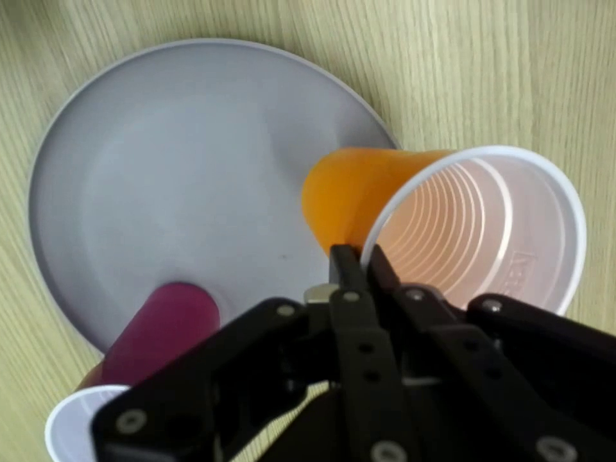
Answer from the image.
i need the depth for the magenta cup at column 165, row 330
28.8 cm, roughly.

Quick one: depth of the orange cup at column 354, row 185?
Looks like 19.0 cm.

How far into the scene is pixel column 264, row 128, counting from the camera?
Pixel column 264, row 128 sits about 29.6 cm away.

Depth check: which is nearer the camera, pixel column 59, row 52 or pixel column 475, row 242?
Pixel column 475, row 242 is in front.

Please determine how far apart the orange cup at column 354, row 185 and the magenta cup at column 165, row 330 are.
It comes to 16.6 cm.

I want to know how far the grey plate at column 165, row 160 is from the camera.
About 30.3 cm from the camera.

